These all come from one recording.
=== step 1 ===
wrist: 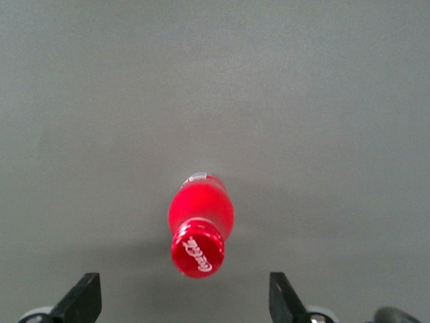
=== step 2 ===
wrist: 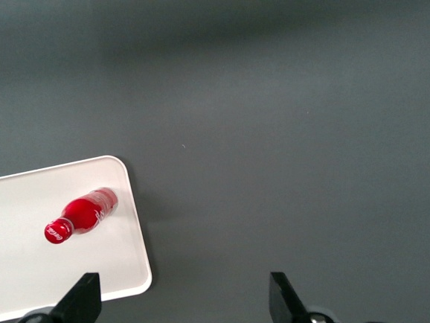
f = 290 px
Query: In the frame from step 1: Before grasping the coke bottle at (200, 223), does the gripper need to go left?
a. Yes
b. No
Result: b
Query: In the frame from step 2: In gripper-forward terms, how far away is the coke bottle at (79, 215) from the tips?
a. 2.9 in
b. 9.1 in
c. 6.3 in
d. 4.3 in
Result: b
